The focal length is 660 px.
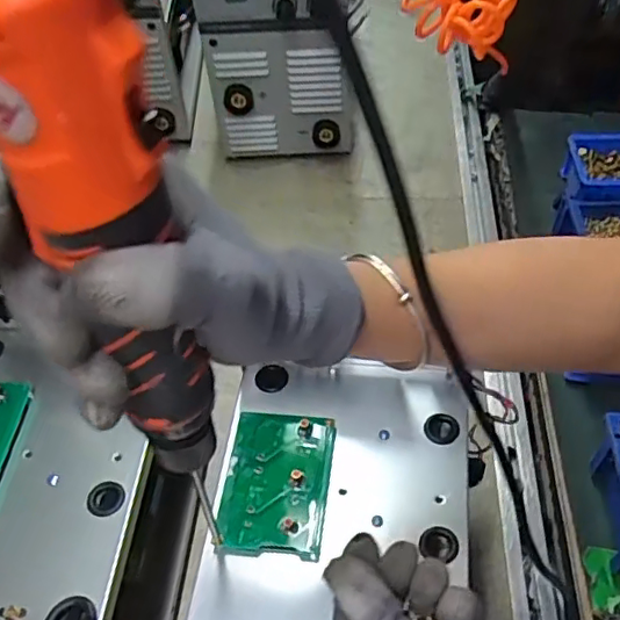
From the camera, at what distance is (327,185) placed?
3.131 feet

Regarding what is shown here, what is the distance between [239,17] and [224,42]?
38 millimetres

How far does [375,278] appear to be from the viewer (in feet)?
0.970

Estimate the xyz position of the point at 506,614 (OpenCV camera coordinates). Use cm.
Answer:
(17.5, 27.1, 56.2)

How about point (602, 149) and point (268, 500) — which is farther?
point (602, 149)

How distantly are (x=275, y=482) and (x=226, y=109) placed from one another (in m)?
0.612

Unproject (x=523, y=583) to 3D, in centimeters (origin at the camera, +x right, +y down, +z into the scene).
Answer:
(19.1, 24.5, 56.7)

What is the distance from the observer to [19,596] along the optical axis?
1.615ft

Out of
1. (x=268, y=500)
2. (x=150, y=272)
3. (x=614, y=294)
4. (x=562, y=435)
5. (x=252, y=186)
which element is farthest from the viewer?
(x=252, y=186)

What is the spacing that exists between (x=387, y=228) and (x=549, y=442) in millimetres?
375

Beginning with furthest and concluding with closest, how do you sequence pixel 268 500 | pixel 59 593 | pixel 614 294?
pixel 59 593 → pixel 268 500 → pixel 614 294

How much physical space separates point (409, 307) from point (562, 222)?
586 mm

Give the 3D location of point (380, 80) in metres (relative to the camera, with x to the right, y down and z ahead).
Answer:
(0.116, -0.370, 1.105)

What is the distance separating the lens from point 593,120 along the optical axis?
101.3 cm

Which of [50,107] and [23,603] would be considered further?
[23,603]

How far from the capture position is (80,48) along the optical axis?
0.159m

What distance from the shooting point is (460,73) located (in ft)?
3.667

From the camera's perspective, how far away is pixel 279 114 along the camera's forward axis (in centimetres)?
92.3

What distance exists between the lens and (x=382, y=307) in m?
0.293

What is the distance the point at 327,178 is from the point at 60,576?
64.0 centimetres

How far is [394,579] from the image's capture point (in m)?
0.313

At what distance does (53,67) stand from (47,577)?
0.453 m

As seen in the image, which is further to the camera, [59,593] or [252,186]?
[252,186]
